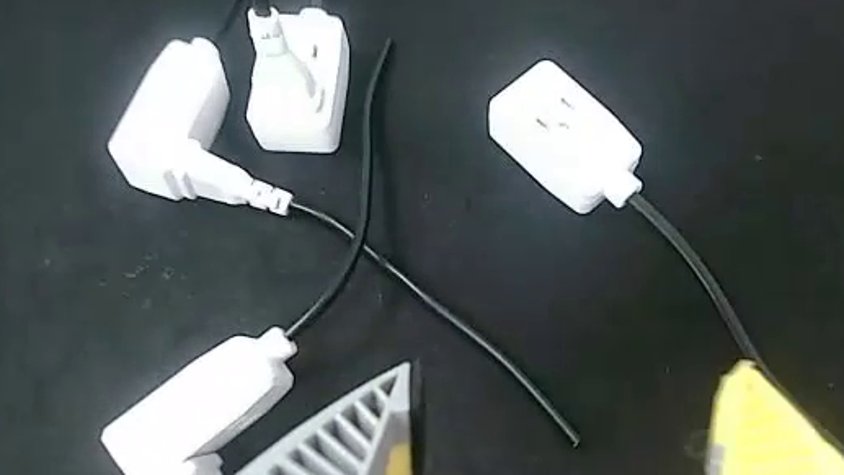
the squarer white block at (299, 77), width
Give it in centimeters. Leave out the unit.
3.4
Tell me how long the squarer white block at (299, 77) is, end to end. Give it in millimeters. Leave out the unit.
53
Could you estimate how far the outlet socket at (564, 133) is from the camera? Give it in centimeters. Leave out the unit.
24.8
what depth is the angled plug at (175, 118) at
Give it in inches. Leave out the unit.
9.8
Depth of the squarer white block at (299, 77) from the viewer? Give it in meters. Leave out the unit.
0.255
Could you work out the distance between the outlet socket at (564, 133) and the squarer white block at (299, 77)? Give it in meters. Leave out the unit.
0.092
